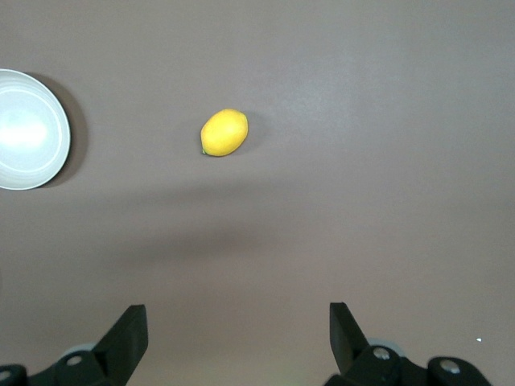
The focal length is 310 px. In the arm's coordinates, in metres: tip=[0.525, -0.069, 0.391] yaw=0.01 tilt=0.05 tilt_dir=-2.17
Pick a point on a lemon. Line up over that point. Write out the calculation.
Lemon: at (226, 130)
Where the gripper would land: (258, 192)
Error right in the image ≈ -0.045 m
Error up in the image ≈ 0.105 m
Image right, in the arm's axes = (cos(yaw), sin(yaw)) = (cos(0.01), sin(0.01)) = (1.000, 0.010)
Image up, in the arm's axes = (-sin(yaw), cos(yaw)) = (-0.010, 1.000)
Move = error right × image right + error up × image up = -0.045 × (1.000, 0.010) + 0.105 × (-0.010, 1.000) = (-0.046, 0.105) m
Target = tip + move = (0.525, -0.069) + (-0.046, 0.105) = (0.479, 0.036) m
Length of the move = √((-0.046)² + 0.105²) = 0.115 m
Lined up before moving (within 0.02 m)? 0.115 ≥ 0.02, so no
